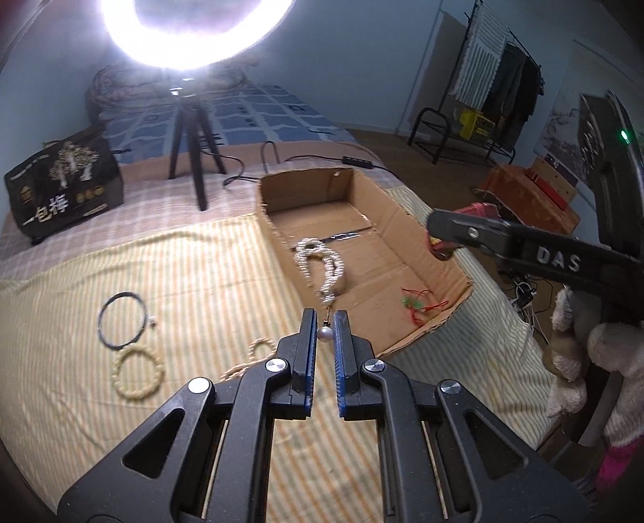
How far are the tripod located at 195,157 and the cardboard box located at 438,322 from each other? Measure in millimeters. Roughly 377mm.
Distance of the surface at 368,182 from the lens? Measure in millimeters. Roughly 358mm.
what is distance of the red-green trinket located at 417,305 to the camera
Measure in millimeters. Roughly 279mm.
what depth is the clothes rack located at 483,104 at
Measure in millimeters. Roughly 1547mm.
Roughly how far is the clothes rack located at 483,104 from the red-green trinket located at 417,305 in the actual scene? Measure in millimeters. Roughly 2288mm.
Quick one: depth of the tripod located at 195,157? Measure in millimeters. Roughly 313mm.
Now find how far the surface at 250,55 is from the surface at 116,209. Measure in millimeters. Roughly 881mm.
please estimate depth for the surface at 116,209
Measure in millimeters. Roughly 301mm.
